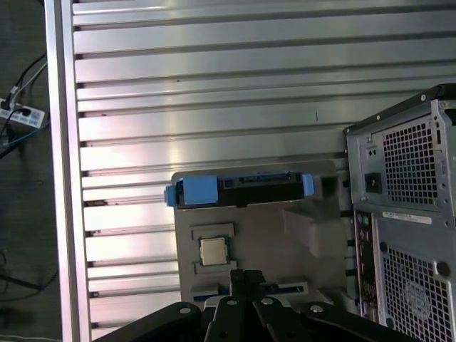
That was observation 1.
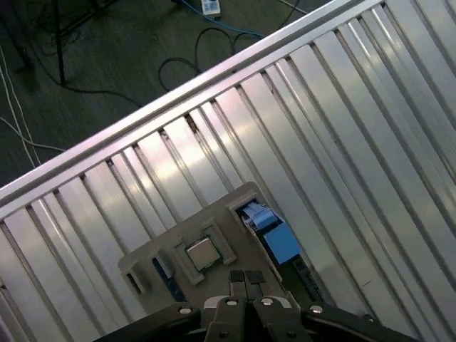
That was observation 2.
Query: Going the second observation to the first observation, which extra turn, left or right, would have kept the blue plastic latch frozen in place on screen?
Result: left
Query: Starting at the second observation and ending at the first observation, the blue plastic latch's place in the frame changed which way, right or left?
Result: left
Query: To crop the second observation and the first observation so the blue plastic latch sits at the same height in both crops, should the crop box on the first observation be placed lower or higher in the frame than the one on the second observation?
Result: higher
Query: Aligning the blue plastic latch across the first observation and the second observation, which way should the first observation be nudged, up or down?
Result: down
